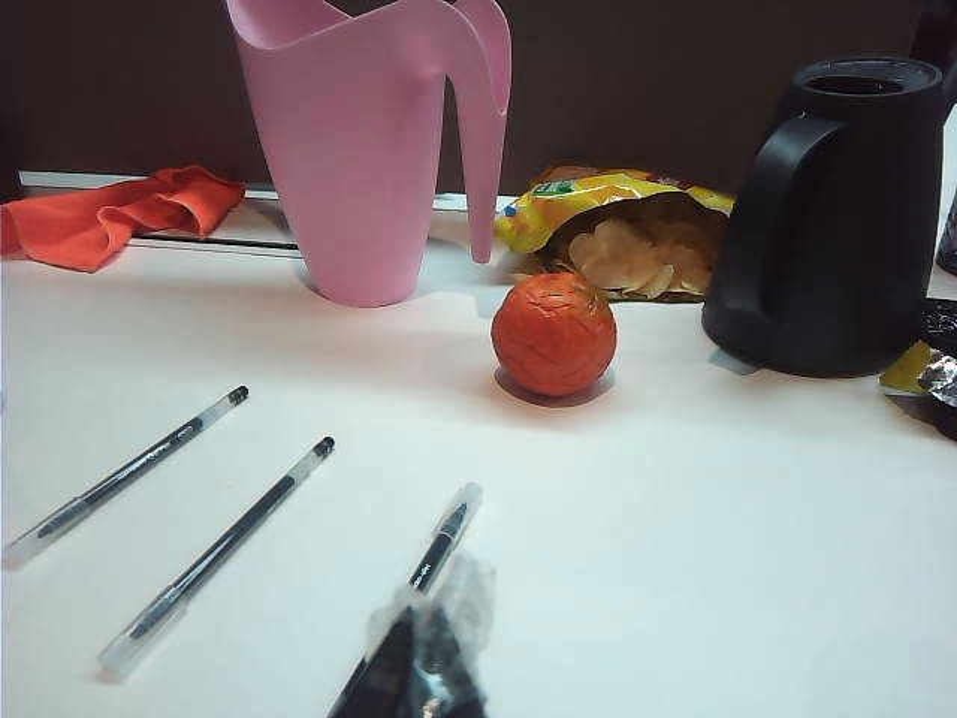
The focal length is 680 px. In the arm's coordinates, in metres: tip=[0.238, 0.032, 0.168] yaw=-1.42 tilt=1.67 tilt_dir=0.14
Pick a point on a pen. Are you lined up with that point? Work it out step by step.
Pen: at (117, 658)
Spot straight below the gripper: below the picture
Gap right in the picture: about -0.135 m
Gap up in the picture: about 0.113 m
Picture right, in the arm's axes = (cos(yaw), sin(yaw)) = (cos(-1.42), sin(-1.42)) = (0.150, -0.989)
Picture up, in the arm's axes = (-sin(yaw), cos(yaw)) = (0.989, 0.150)
Move = gap right * picture right + gap up * picture up = -0.135 * (0.150, -0.989) + 0.113 * (0.989, 0.150) = (0.092, 0.150) m
Target = tip + move = (0.238, 0.032) + (0.092, 0.150) = (0.330, 0.182) m
Distance to move = sqrt(0.092^2 + 0.150^2) = 0.176 m
Lined up (within 0.02 m)? 0.176 >= 0.02, so no
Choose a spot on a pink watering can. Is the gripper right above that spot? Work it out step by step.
Pink watering can: at (344, 89)
Spot straight below the gripper: below the picture
Gap right in the picture: about -0.084 m
Gap up in the picture: about 0.375 m
Picture right, in the arm's axes = (cos(yaw), sin(yaw)) = (cos(-1.42), sin(-1.42)) = (0.150, -0.989)
Picture up, in the arm's axes = (-sin(yaw), cos(yaw)) = (0.989, 0.150)
Move = gap right * picture right + gap up * picture up = -0.084 * (0.150, -0.989) + 0.375 * (0.989, 0.150) = (0.358, 0.139) m
Target = tip + move = (0.238, 0.032) + (0.358, 0.139) = (0.596, 0.171) m
Distance to move = sqrt(0.358^2 + 0.139^2) = 0.384 m
Lined up (within 0.02 m)? 0.384 >= 0.02, so no
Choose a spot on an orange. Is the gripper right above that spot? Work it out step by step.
Orange: at (554, 325)
Spot straight below the gripper: below the picture
Gap right in the picture: about 0.041 m
Gap up in the picture: about 0.278 m
Picture right, in the arm's axes = (cos(yaw), sin(yaw)) = (cos(-1.42), sin(-1.42)) = (0.150, -0.989)
Picture up, in the arm's axes = (-sin(yaw), cos(yaw)) = (0.989, 0.150)
Move = gap right * picture right + gap up * picture up = 0.041 * (0.150, -0.989) + 0.278 * (0.989, 0.150) = (0.281, 0.001) m
Target = tip + move = (0.238, 0.032) + (0.281, 0.001) = (0.519, 0.033) m
Distance to move = sqrt(0.281^2 + 0.001^2) = 0.281 m
Lined up (within 0.02 m)? 0.281 >= 0.02, so no
